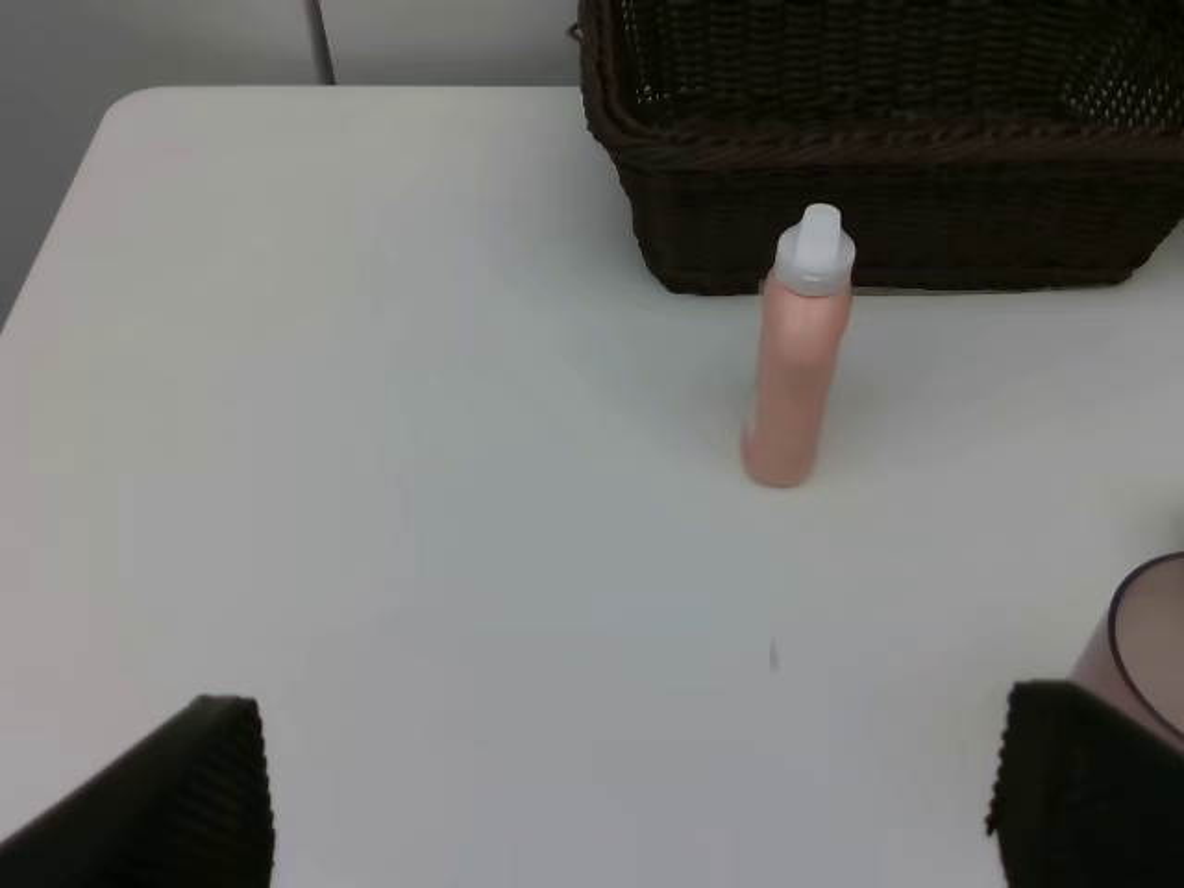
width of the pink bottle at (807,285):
28 millimeters
